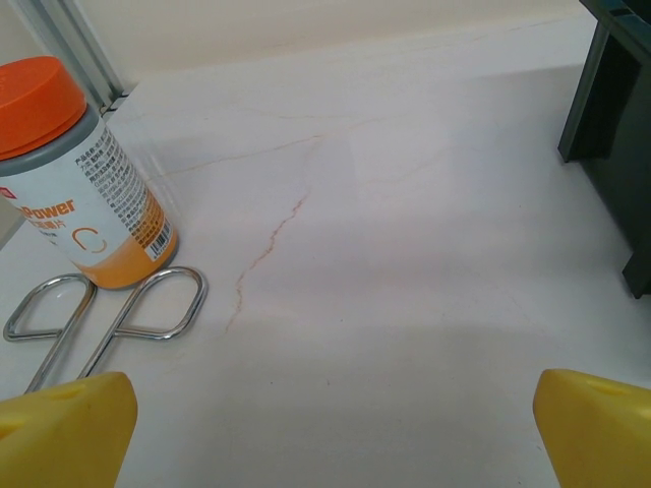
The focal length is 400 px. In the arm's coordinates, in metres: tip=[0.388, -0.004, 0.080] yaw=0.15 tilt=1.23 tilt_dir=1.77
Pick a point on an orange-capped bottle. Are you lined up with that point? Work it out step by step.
Orange-capped bottle: at (71, 173)
Going straight down, the gripper lands at: (361, 474)
Gap right in the picture ≈ -0.113 m
Gap up in the picture ≈ 0.102 m
Picture right, in the arm's axes = (cos(yaw), sin(yaw)) = (cos(0.15), sin(0.15)) = (0.989, 0.149)
Picture up, in the arm's axes = (-sin(yaw), cos(yaw)) = (-0.149, 0.989)
Move = gap right × picture right + gap up × picture up = -0.113 × (0.989, 0.149) + 0.102 × (-0.149, 0.989) = (-0.127, 0.084) m
Goal = tip + move = (0.388, -0.004) + (-0.127, 0.084) = (0.261, 0.080) m
Length of the move = √((-0.127)² + 0.084²) = 0.152 m
Lined up (within 0.02 m)? 0.152 ≥ 0.02, so no
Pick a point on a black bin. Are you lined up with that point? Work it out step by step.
Black bin: at (610, 153)
Going straight down, the gripper lands at: (361, 474)
Gap right in the picture ≈ 0.135 m
Gap up in the picture ≈ 0.129 m
Picture right, in the arm's axes = (cos(yaw), sin(yaw)) = (cos(0.15), sin(0.15)) = (0.989, 0.149)
Picture up, in the arm's axes = (-sin(yaw), cos(yaw)) = (-0.149, 0.989)
Move = gap right × picture right + gap up × picture up = 0.135 × (0.989, 0.149) + 0.129 × (-0.149, 0.989) = (0.114, 0.148) m
Goal = tip + move = (0.388, -0.004) + (0.114, 0.148) = (0.502, 0.144) m
Length of the move = √(0.114² + 0.148²) = 0.187 m
Lined up (within 0.02 m)? 0.187 ≥ 0.02, so no
